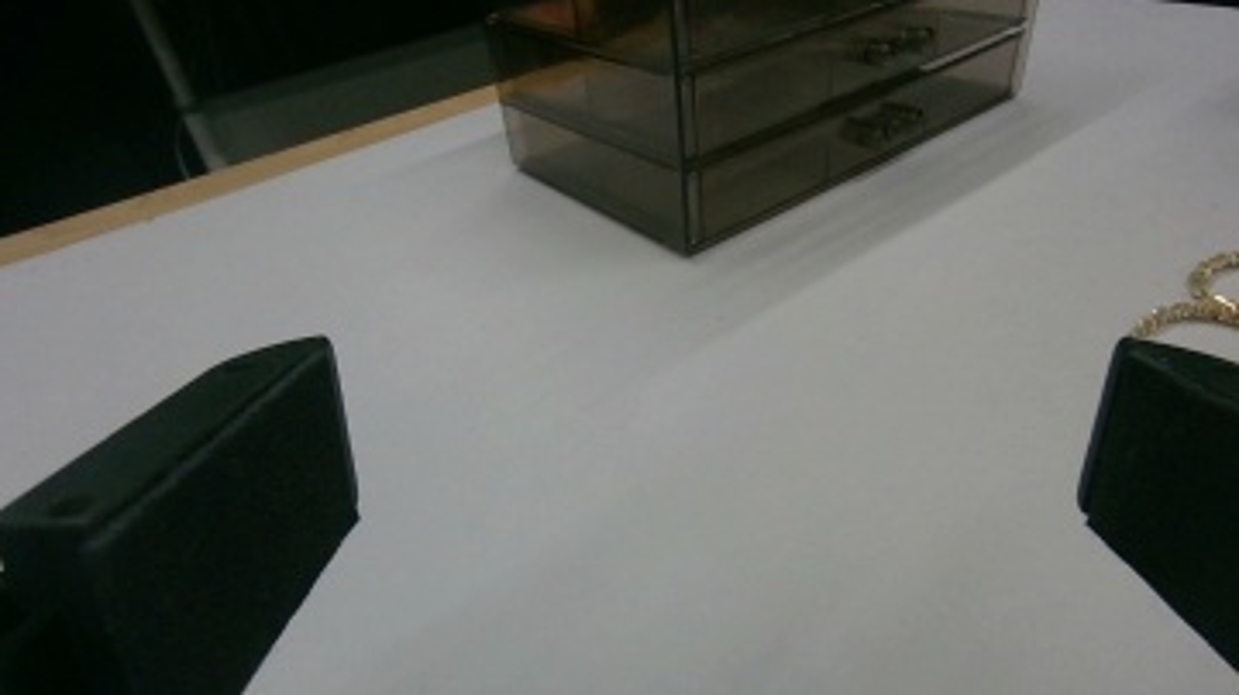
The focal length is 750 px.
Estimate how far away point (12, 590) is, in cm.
5.2
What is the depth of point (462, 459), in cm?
21.6
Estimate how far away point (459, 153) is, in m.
0.398
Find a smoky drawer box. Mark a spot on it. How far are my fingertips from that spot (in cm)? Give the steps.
Where the fingertips would meet: at (731, 409), depth ≈ 11.2 cm
Smoky drawer box: at (762, 87), depth ≈ 27.7 cm
Ahead = object depth - fingertip depth = 27.7 - 11.2 = 16.5 cm
Right of the fingertips ≈ 2.6 cm
Down from the fingertips ≈ -11.7 cm
Total distance = √(ahead² + right² + down²) = √(16.5² + 2.6² + (-11.7)²) = 20.4 cm
